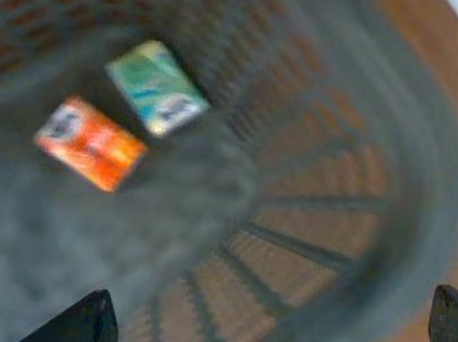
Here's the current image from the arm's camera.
**Question:** In the camera's view, should the gripper head left or right to get from the green packet at [161, 95] to the orange packet at [83, 139]?
**Answer:** left

**Question:** From the camera's view, to catch the orange packet at [83, 139] before it topples sideways into the green packet at [161, 95], put the support on its left or right side?
**Answer:** right

